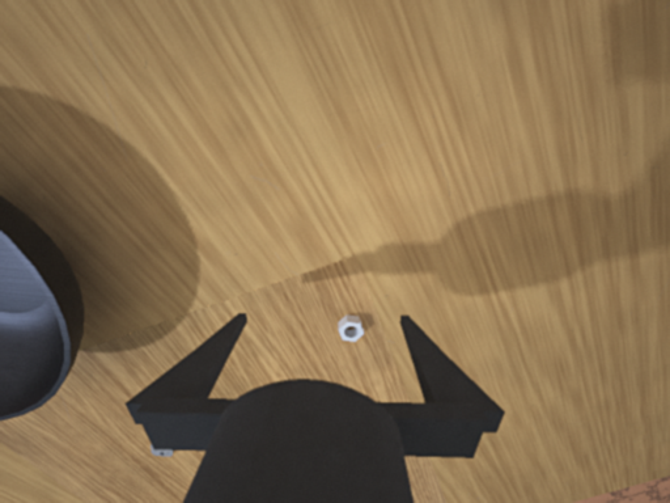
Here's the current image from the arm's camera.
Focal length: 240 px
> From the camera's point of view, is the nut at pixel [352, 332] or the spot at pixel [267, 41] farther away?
Out of the spot at pixel [267, 41] and the nut at pixel [352, 332], the one further from the camera is the nut at pixel [352, 332].
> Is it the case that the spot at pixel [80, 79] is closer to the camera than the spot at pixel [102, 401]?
Yes
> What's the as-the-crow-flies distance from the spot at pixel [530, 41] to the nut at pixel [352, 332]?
Going straight from the spot at pixel [530, 41] to the nut at pixel [352, 332] covers 193 mm.
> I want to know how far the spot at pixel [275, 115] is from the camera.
The spot at pixel [275, 115] lies at roughly 128 mm from the camera.
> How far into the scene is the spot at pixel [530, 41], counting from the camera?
From the viewpoint of this photo, the spot at pixel [530, 41] is 118 mm away.
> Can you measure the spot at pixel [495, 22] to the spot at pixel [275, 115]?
Straight-line distance, the spot at pixel [495, 22] to the spot at pixel [275, 115]: 116 mm.
